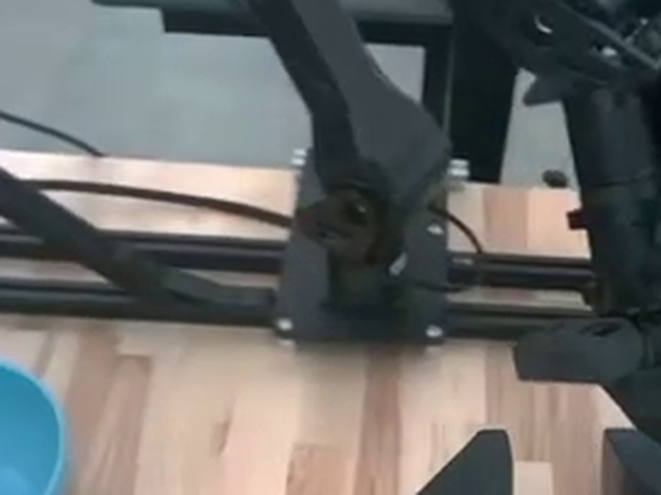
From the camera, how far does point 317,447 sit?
1.738 feet

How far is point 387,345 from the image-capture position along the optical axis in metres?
0.588

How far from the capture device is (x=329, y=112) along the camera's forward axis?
1.594ft

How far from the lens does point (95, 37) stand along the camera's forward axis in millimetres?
2439

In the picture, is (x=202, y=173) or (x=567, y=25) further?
(x=202, y=173)

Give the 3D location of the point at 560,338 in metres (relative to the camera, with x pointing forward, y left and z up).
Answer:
(0.350, -0.105, -0.041)

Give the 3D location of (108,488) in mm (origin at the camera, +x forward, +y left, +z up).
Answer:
(517, 137, -153)

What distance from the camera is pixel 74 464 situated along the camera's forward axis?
20.90 inches

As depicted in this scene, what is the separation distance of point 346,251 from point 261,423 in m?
0.131

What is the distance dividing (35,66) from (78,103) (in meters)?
0.221

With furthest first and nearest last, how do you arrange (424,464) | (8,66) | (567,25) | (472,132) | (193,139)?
(8,66) → (193,139) → (472,132) → (424,464) → (567,25)

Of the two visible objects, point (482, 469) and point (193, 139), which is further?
point (193, 139)

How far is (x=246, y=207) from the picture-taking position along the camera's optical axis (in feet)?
2.252

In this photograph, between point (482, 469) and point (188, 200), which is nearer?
point (482, 469)

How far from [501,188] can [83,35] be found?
2.000 metres

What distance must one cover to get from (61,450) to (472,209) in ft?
1.265

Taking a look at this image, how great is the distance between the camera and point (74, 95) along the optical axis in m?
2.236

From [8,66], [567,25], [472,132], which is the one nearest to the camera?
[567,25]

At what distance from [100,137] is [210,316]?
63.15 inches

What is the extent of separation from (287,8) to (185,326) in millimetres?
256

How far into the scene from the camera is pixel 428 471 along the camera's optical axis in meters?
0.513

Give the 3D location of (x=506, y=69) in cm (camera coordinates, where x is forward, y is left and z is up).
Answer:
(85.6, -19.2, 19.3)

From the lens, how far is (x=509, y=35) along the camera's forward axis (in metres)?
0.370
